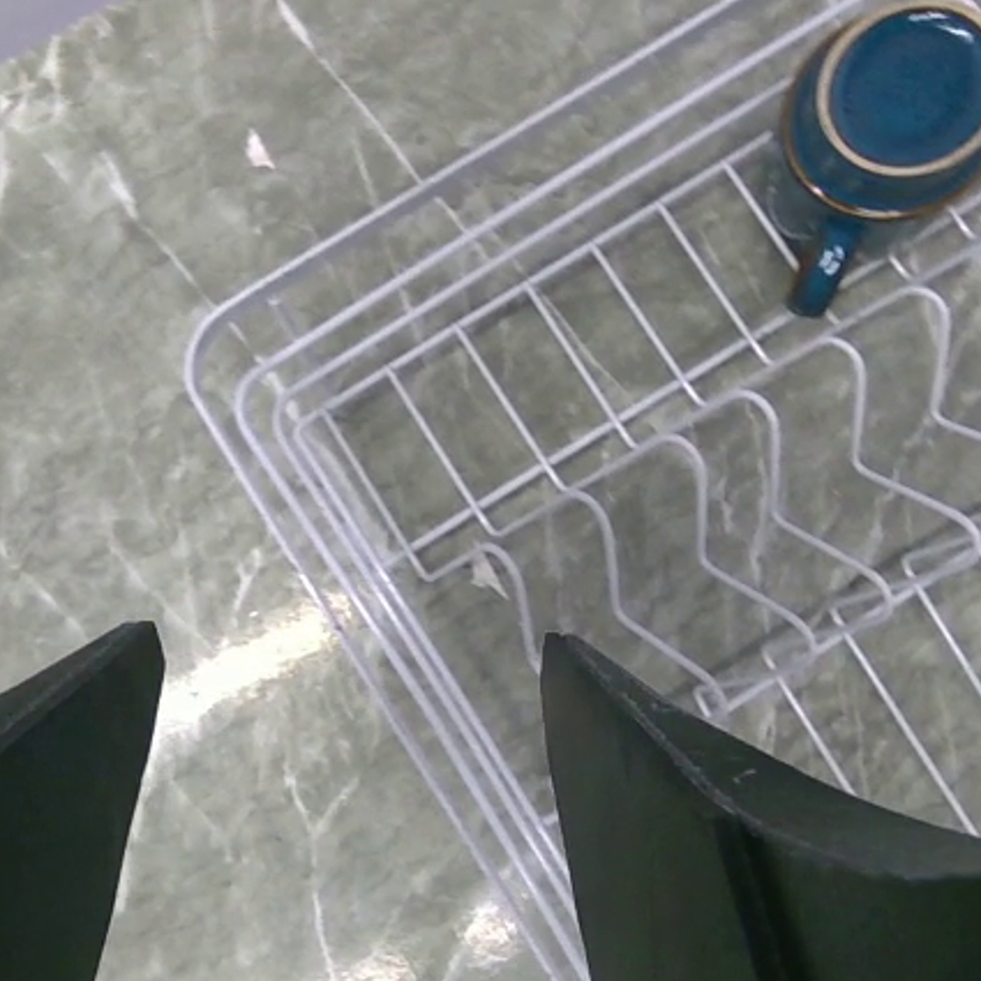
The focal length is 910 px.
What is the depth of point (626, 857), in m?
0.099
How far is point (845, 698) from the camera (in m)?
0.347
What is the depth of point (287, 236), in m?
0.370
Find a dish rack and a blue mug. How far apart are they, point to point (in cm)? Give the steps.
Dish rack: pixel (534, 405), depth ~ 36.1 cm
Blue mug: pixel (899, 109), depth ~ 26.0 cm
Gap across the image ~ 11.4 cm
Depth gap = 36.1 - 26.0 = 10.1 cm
Straight-line distance = sqrt(gap across the image**2 + depth gap**2) = sqrt(11.4**2 + 10.1**2) = 15.2 cm
